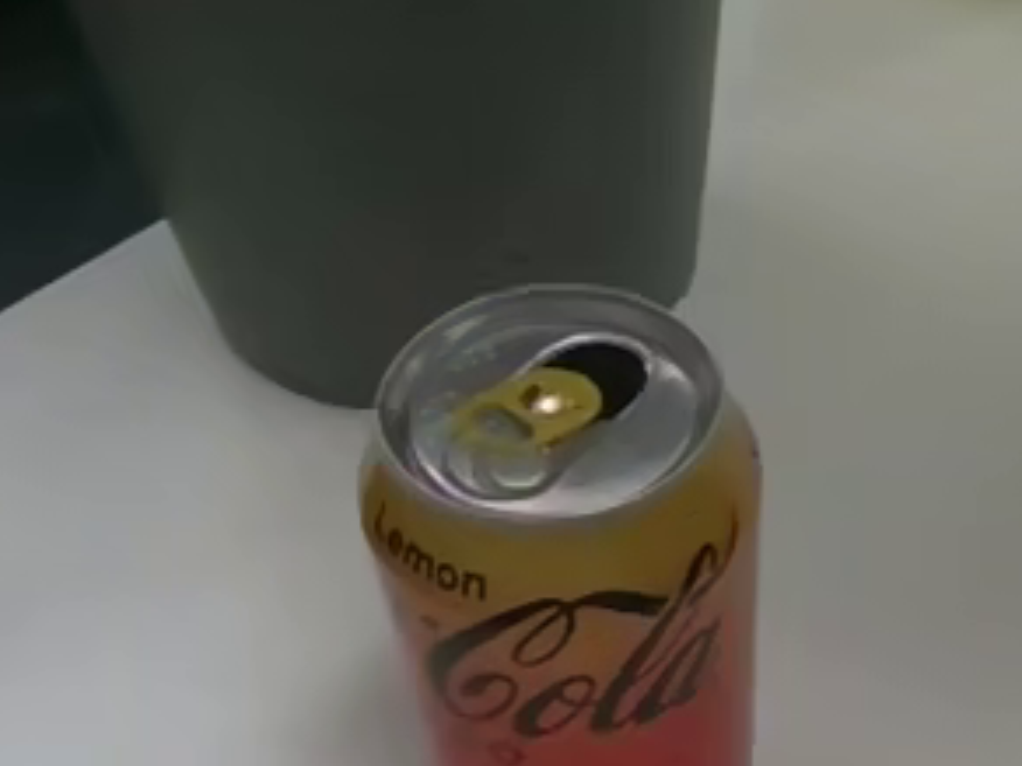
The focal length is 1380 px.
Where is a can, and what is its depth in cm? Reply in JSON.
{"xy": [565, 540], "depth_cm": 20.2}
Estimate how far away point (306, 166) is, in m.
0.331
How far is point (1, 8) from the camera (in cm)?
214.8
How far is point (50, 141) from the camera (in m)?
1.878
